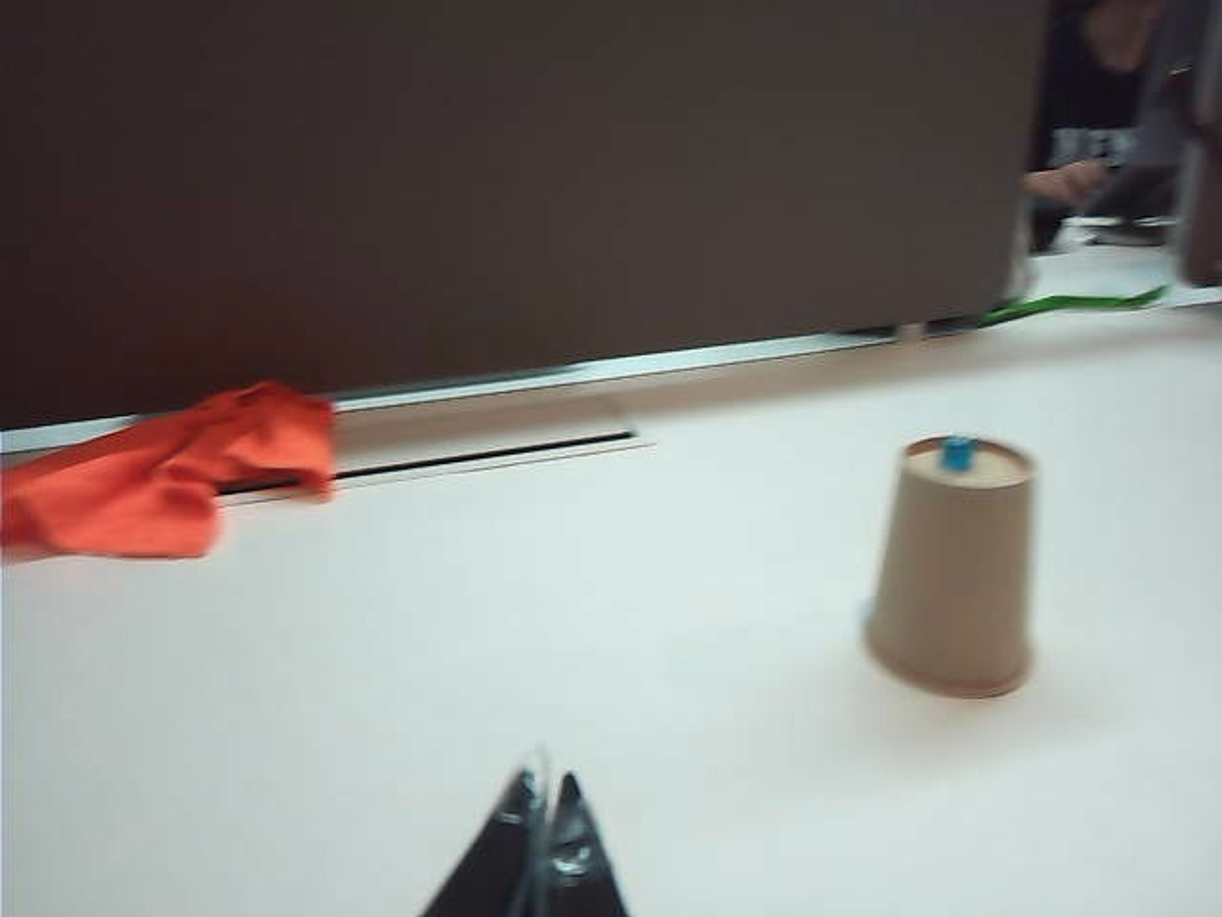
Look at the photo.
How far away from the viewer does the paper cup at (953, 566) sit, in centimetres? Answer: 34.8 centimetres
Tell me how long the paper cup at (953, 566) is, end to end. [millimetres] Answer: 107 millimetres
